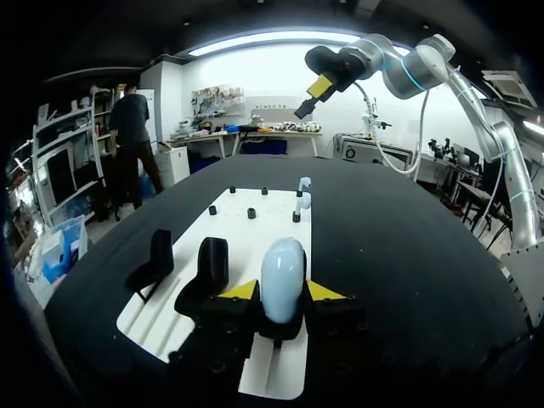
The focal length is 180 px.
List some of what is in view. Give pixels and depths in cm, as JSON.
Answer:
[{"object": "rounded blue case", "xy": [282, 266], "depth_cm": 9.2}]

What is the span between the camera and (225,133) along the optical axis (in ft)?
8.08

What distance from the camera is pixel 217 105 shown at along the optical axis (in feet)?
9.18

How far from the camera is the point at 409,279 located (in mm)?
151

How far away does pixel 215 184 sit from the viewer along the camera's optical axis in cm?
38.3

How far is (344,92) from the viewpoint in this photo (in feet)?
7.72

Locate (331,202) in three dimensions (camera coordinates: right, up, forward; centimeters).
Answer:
(8.2, 2.0, 31.0)

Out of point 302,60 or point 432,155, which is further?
point 302,60

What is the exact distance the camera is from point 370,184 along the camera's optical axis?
1.357 feet

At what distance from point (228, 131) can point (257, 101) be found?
2.605 feet

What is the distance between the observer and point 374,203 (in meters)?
0.31

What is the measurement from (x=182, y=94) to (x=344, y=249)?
4.29m

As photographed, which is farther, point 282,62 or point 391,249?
point 282,62

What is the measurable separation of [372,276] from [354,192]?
22.9 centimetres

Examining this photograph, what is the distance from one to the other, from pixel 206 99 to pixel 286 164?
343.2 cm

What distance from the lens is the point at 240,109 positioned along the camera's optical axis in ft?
9.16

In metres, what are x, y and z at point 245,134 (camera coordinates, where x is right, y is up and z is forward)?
(-0.595, 1.202, 2.493)

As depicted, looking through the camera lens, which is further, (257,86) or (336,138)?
(257,86)
